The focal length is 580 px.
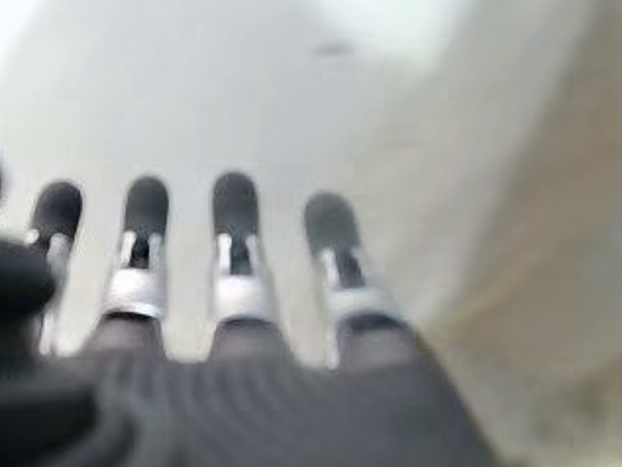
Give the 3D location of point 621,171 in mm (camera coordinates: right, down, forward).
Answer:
(153, -33, 355)

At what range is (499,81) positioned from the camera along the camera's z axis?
0.31 m

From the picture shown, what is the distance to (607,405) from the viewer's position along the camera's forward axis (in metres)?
0.41

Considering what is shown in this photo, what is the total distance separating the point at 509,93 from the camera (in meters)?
0.31

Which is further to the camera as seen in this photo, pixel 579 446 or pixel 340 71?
pixel 579 446

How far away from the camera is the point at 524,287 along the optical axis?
353 mm

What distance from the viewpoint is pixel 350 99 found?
30.0 centimetres

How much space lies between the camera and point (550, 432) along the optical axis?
15.71 inches

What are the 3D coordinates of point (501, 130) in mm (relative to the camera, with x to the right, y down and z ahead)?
(87, -51, 316)

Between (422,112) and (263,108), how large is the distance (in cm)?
7.4

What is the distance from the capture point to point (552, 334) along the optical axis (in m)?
0.37

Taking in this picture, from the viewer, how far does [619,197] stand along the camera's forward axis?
0.36m

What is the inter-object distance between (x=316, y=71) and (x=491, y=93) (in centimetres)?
8.1

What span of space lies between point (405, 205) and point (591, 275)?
0.389ft

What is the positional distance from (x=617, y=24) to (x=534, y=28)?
51mm

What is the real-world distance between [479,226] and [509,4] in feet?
0.35

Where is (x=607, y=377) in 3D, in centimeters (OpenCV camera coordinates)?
(16.1, 8.0, 39.7)

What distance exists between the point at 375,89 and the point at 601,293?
0.569 ft

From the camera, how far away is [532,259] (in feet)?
1.15
